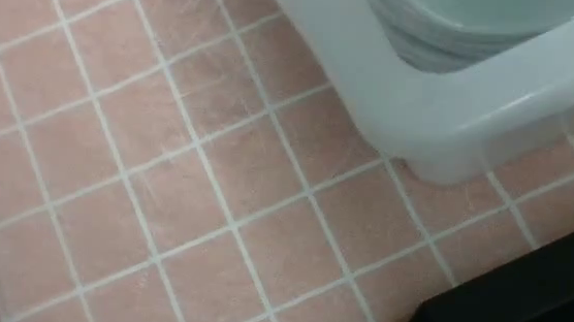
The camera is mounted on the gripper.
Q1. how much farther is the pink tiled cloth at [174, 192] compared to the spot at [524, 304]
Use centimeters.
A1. 7.1

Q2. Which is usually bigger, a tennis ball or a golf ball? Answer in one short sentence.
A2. A tennis ball is bigger than a golf ball.

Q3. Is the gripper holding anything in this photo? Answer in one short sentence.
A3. No, nothing can be seen held in the gripper.

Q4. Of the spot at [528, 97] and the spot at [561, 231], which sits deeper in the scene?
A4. spot at [561, 231]

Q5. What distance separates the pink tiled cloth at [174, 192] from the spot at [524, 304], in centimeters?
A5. 17.1

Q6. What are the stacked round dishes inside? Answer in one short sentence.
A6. The stacked round dishes are inside a white plastic container.

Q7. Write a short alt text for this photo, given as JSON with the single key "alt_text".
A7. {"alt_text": "A white plastic container with round dishes inside, on a pink surface with a grid of pale lines."}

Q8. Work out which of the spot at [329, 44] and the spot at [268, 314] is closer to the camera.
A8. spot at [329, 44]

